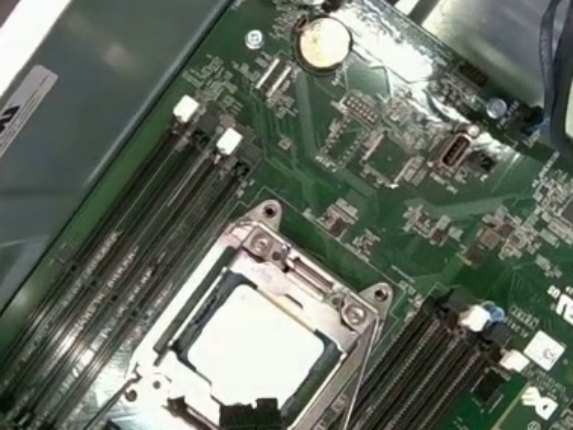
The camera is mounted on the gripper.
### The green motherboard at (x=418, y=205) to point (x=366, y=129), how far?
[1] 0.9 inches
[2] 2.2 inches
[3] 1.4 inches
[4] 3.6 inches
[3] 1.4 inches

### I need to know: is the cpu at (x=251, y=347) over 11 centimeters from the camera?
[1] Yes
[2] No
[1] Yes

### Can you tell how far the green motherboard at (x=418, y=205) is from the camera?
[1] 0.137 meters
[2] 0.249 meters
[2] 0.249 meters

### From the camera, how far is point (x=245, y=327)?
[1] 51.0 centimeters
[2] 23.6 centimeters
[2] 23.6 centimeters

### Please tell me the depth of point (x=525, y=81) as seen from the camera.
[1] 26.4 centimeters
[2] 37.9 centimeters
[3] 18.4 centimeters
[1] 26.4 centimeters

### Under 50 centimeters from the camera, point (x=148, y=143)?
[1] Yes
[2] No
[1] Yes

